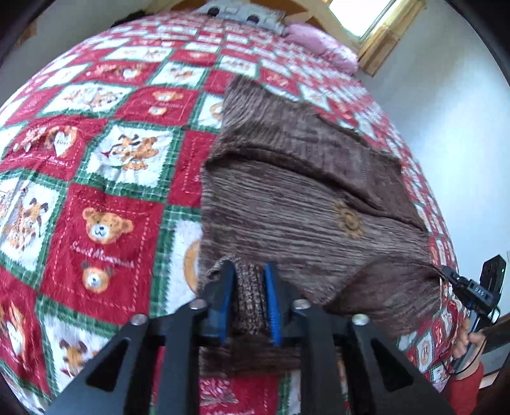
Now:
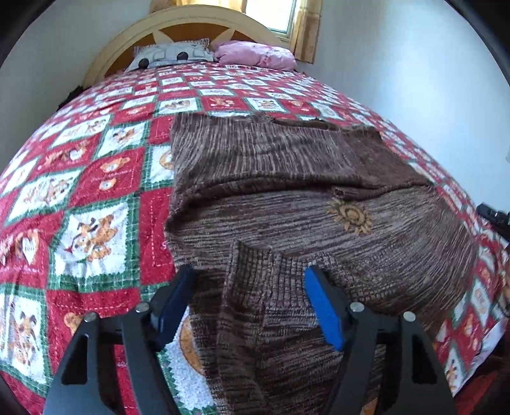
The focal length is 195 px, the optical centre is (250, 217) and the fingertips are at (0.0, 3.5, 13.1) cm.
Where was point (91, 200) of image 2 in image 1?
[139, 119]
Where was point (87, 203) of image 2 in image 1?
[134, 120]
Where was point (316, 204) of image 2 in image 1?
[324, 197]
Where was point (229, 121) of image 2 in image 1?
[280, 99]
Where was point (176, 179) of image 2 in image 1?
[223, 130]
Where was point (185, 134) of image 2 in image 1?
[240, 95]
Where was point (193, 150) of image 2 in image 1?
[244, 112]
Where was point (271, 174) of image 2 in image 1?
[299, 158]
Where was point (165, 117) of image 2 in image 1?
[224, 72]
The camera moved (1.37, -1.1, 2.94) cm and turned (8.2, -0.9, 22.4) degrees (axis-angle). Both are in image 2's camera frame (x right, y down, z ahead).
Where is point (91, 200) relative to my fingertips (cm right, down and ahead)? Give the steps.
Match in image 1: (139, 119)
Lens distortion: too large to triangulate
Estimated depth ≈ 14.1 cm
Right of the camera ≈ -15.2 cm
Down from the camera ≈ -1.6 cm
Offset = (right, down, depth) - fingertips = (-15.2, -1.6, 14.1) - (0.0, 3.5, 13.1) = (-15.2, -5.1, 1.0) cm
Would the fingertips close on that exact spot? no
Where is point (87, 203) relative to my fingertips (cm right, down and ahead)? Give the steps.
Match in image 1: (134, 120)
Lens distortion: too large to triangulate
Estimated depth ≈ 13.7 cm
Right of the camera ≈ -15.4 cm
Down from the camera ≈ -1.3 cm
Offset = (right, down, depth) - fingertips = (-15.4, -1.3, 13.7) - (0.0, 3.5, 13.1) = (-15.4, -4.8, 0.6) cm
Would the fingertips close on that exact spot? no
